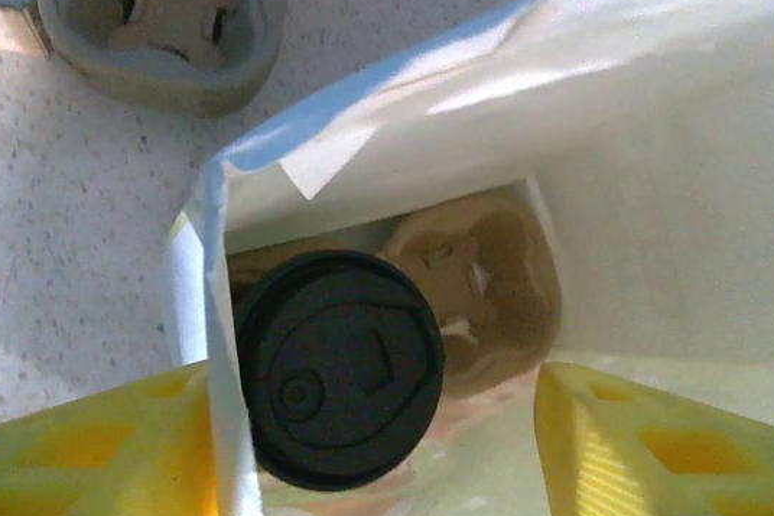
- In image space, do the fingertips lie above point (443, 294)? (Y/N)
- N.
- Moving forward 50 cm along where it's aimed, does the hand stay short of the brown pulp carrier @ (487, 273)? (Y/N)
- N
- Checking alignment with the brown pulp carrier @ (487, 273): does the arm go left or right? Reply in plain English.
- Relative to my fingers, the brown pulp carrier @ (487, 273) is on my right.
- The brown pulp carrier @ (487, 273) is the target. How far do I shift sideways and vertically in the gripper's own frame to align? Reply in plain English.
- In gripper coordinates, pointing the fingers straight at the brown pulp carrier @ (487, 273) calls for a shift of 6.2 cm to the right and 13.5 cm down.
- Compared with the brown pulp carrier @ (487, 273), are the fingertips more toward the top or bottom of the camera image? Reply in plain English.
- The fingertips are nearer the bottom of the camera image than the brown pulp carrier @ (487, 273).
